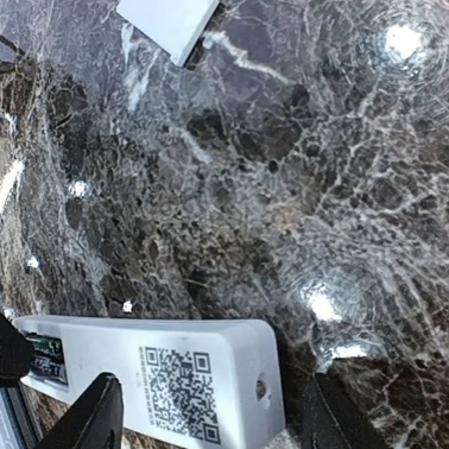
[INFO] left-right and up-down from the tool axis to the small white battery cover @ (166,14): 18 millimeters left, 84 millimeters up.
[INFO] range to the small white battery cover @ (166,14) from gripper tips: 129 millimeters.
